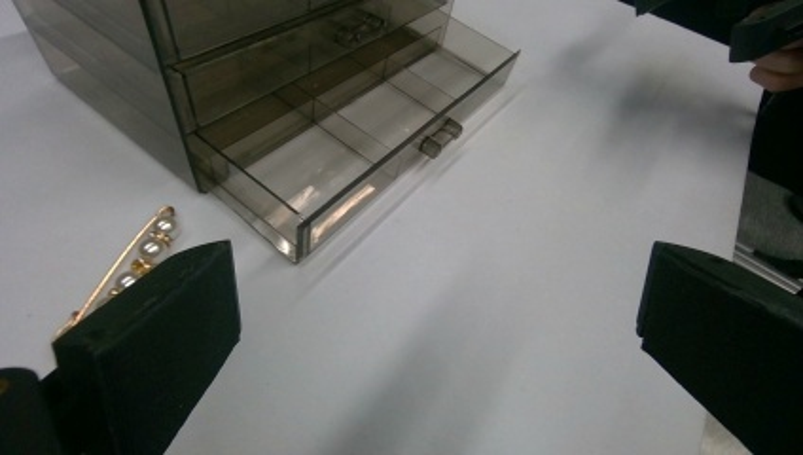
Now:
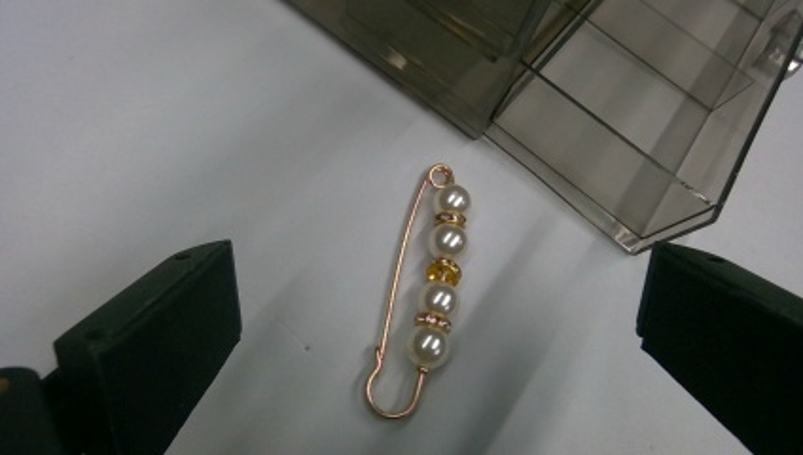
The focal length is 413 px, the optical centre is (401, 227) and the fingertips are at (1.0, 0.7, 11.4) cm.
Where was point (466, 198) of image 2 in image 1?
[173, 224]
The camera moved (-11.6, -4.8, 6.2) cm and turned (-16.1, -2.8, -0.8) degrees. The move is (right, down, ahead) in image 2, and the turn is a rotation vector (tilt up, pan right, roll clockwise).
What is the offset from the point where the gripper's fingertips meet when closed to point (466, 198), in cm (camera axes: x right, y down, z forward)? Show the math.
Same point in image 1: (173, 224)
Lens distortion: small
With the camera's turn undone = (173, 224) rotated by (16.1, 2.8, 0.8) degrees = (190, 103)
Shift in x = 190 - 466 = -276 px
Pixels from centre = 190 - 401 = -211 px
Depth = (focal length · move right - pixels from centre · move ahead) / shift = (413 · (-11.6) - (-211) · 6.2) / (-276) = (-4790.8 - (-1308.2)) / (-276) = -3482.6 / (-276) = 12.6 cm
Right of the camera = (x - centre x) · depth / focal length = (466 - 401) · 12.6 / 413 = 2.0 cm
Down from the camera = (y - centre y) · depth / focal length = (198 - 227) · 12.6 / 413 = -0.9 cm
From the fingertips = (right, down, depth) - fingertips = (2.0, -0.9, 12.6) - (1.0, 0.7, 11.4) = (1.0, -1.6, 1.2) cm
Is that point where the fingertips would close? no
